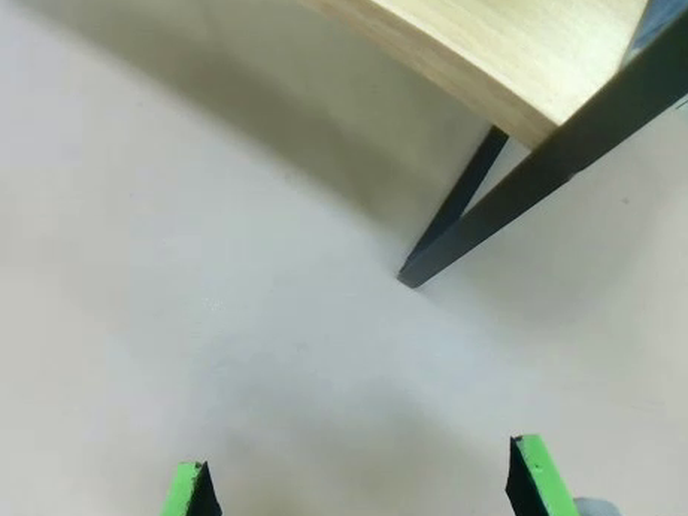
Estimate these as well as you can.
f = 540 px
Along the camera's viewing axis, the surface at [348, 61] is 0.287 m out.
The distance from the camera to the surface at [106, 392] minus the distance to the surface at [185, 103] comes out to -0.037 m.
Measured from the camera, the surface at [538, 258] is 0.274 m away.
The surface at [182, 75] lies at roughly 0.274 m from the camera.
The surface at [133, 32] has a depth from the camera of 0.278 m.
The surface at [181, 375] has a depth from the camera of 0.240 m.
